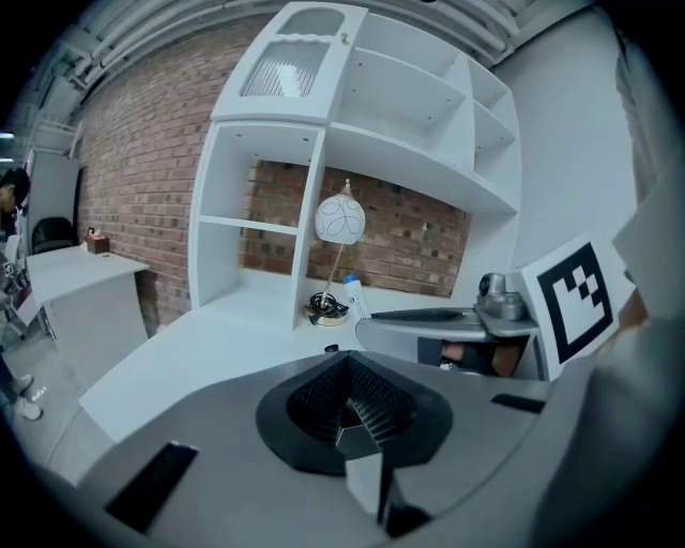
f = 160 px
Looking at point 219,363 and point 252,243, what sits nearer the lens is point 219,363.
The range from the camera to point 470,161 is 34.7 centimetres.
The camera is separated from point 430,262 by 72.8 centimetres.
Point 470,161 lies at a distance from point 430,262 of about 47.7 centimetres.
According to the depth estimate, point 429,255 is 71.8 centimetres from the camera.
